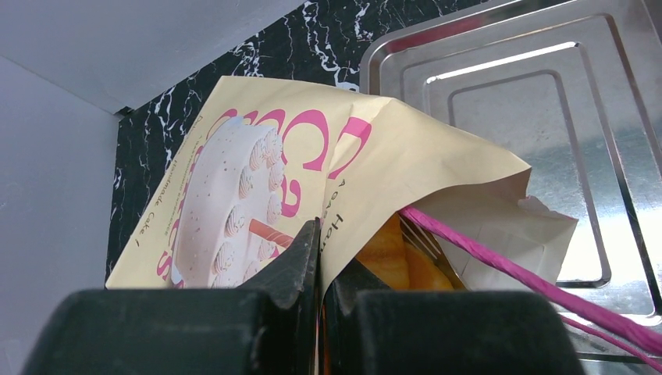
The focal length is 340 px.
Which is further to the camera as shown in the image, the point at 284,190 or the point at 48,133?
the point at 48,133

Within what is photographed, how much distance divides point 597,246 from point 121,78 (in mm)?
640

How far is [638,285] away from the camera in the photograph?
0.21 meters

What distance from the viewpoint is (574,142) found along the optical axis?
25.4 cm

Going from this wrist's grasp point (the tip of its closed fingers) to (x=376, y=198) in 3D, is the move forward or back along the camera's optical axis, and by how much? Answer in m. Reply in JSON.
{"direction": "back", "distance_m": 0.033}

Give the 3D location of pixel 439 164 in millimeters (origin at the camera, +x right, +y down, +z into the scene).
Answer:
(40, -9, 118)

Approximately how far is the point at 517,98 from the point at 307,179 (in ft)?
0.74

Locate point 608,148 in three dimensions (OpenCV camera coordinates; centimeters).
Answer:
(20.7, -3.1, 24.2)

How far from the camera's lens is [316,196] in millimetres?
153

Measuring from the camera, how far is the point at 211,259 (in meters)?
0.20

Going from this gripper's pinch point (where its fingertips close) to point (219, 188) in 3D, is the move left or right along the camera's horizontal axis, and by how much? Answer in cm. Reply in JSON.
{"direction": "left", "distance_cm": 6.3}

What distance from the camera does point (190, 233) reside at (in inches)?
8.68

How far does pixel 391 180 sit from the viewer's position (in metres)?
0.12

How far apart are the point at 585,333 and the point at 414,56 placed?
0.28 meters

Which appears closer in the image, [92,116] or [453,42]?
[453,42]

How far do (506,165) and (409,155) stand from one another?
0.04 m

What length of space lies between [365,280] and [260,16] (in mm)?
494

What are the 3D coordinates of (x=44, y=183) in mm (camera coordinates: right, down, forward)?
(-388, -11, 460)

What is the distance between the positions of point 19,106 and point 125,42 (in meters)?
0.17

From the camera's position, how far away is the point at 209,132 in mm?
244

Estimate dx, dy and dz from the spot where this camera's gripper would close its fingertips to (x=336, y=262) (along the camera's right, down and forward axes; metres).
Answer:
(0.005, 0.002, -0.050)

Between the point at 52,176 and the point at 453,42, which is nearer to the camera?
the point at 453,42

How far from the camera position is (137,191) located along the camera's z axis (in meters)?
0.48

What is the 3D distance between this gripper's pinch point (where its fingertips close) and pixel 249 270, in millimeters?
50

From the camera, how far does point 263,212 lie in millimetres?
177

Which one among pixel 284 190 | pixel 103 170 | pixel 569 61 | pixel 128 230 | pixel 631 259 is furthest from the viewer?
pixel 103 170

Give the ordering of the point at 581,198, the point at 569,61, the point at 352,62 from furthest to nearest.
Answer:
the point at 352,62 > the point at 569,61 > the point at 581,198
